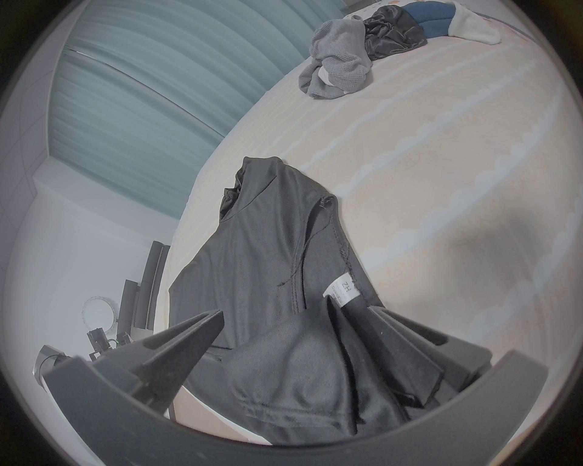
* **more remote of point [336, 243] and point [400, 290]:** point [336, 243]
* **camera range to point [227, 167] (centimetres):** 52.8
* **closer: point [234, 209] or point [344, 142]:** point [344, 142]
